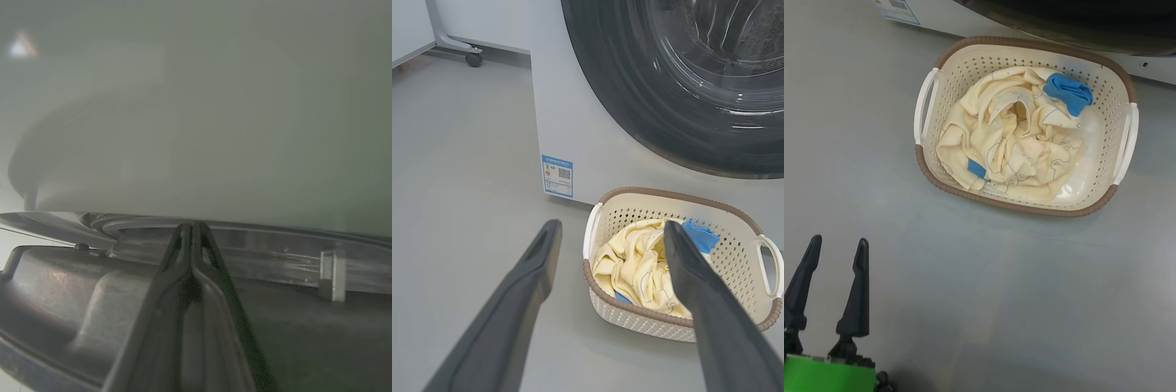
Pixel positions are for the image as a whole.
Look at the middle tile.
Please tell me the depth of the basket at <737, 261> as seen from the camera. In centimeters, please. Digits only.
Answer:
44.7
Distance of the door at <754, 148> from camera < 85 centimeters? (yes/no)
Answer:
Yes
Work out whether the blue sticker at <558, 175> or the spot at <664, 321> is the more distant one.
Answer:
blue sticker at <558, 175>
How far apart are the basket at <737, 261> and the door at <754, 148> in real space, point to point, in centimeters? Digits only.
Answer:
21.1
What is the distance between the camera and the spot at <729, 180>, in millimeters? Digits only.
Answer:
441
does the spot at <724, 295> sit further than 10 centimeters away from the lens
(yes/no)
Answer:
No
